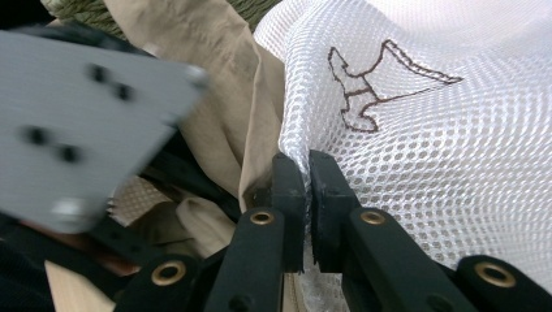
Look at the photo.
the surface at (314, 43) distance to camera - 16.3cm
the surface at (468, 157) distance to camera - 14.1cm
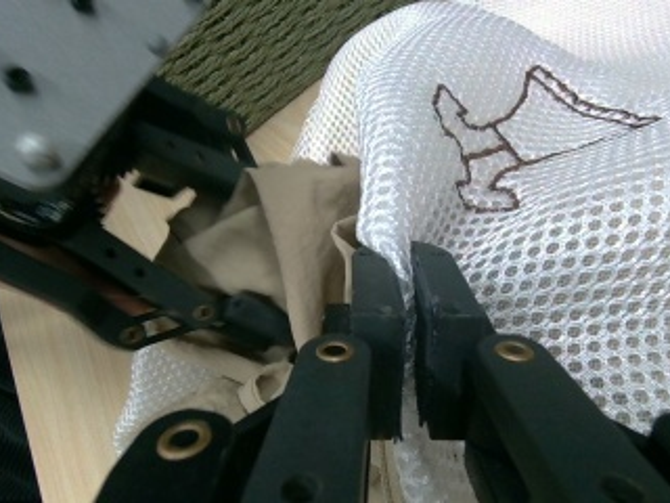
the surface at (532, 376) distance to camera - 6.5cm
the surface at (160, 480) distance to camera - 5.2cm
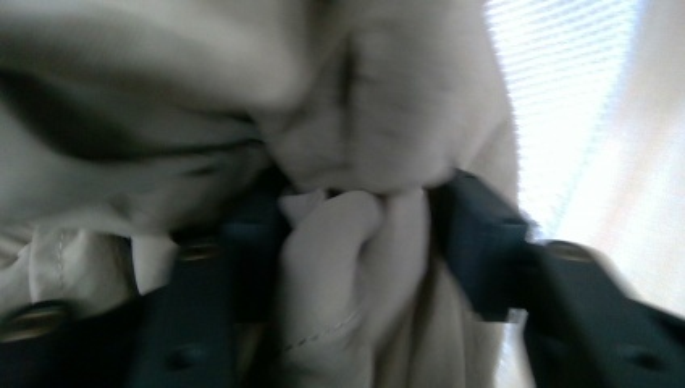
the surface at (52, 272) distance to camera - 9.1cm
the surface at (21, 172) distance to camera - 7.9cm
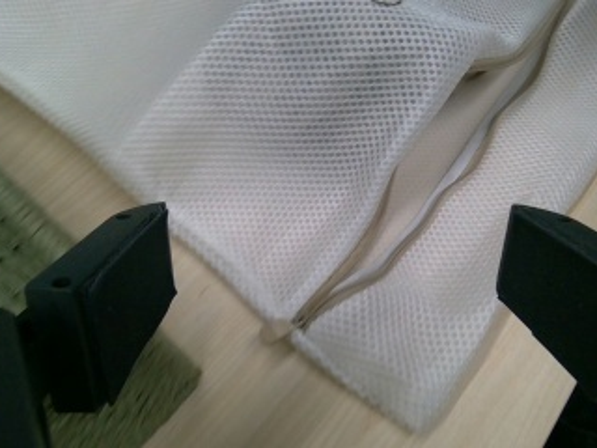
the surface at (424, 402) distance to camera - 19.9cm
the surface at (75, 368) distance to camera - 7.0cm
